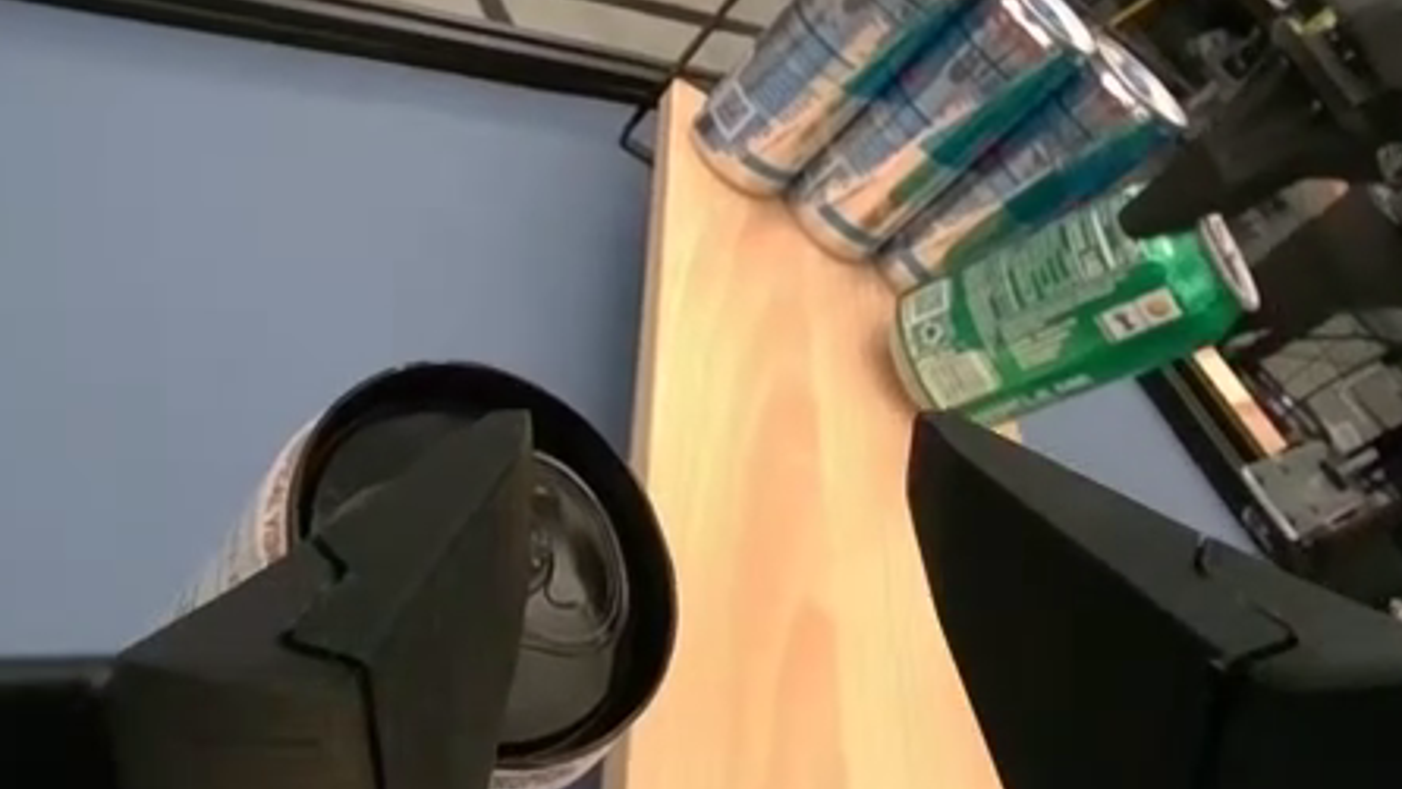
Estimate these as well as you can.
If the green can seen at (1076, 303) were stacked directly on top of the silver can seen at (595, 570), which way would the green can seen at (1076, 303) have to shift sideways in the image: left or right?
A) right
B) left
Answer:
B
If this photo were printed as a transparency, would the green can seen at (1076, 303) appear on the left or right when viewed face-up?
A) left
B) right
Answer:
B
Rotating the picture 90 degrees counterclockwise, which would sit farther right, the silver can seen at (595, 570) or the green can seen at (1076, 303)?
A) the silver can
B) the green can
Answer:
A
